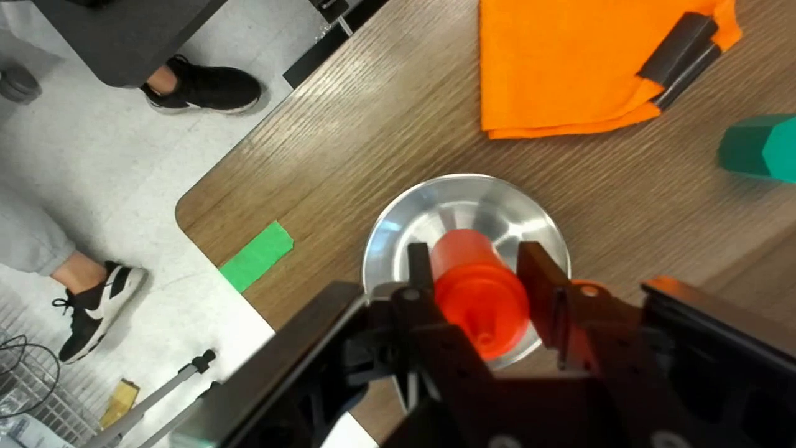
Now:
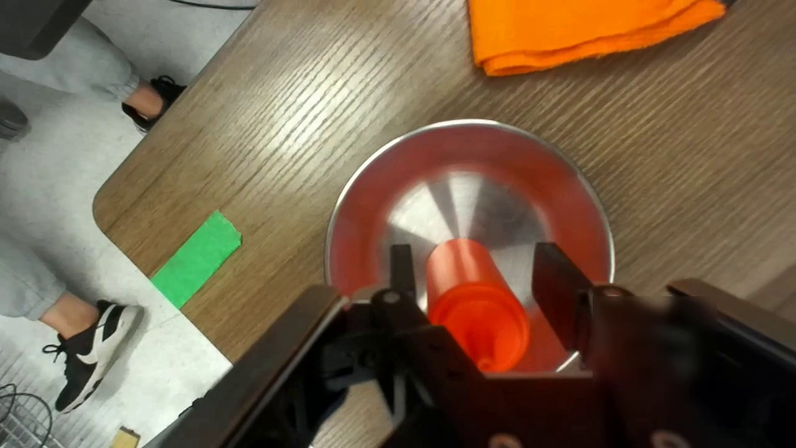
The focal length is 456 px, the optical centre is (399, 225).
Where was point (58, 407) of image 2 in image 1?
[62, 357]
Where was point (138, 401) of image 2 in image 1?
[139, 356]
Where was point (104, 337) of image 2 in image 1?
[112, 295]
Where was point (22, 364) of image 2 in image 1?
[27, 316]
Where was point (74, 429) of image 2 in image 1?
[77, 378]
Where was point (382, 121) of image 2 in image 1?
[408, 163]
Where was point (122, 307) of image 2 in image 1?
[128, 269]
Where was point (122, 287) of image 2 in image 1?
[128, 250]
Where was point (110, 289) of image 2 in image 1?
[116, 251]
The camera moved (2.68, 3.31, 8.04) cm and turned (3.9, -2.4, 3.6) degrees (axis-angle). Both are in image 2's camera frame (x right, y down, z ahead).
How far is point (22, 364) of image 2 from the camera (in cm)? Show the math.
Match in image 1: (27, 316)
Lens distortion: small
Without the rotation = (27, 316) rotated by (-3.9, 2.4, -3.6) degrees = (59, 368)
Shift in x = 59 - 22 = 37 px
Pixels from centre = 59 - 399 = -340 px
Depth = (focal length * move right - pixels from centre * move ahead) / shift = (456 * 2.68 - (-340) * 8.04) / 37 = (1222.08 - (-2733.6)) / 37 = 3955.68 / 37 = 106.9 cm
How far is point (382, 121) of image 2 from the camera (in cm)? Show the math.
Match in image 1: (408, 163)
Lens distortion: small
Without the rotation = (408, 163) rotated by (-3.9, 2.4, -3.6) degrees = (424, 193)
Shift in y = 193 - 121 = 72 px
Pixels from centre = 193 - 225 = -32 px
Depth = (focal length * move down - pixels from centre * move ahead) / shift = (456 * 3.31 - (-32) * 8.04) / 72 = (1509.36 - (-257.28)) / 72 = 1766.64 / 72 = 24.5 cm
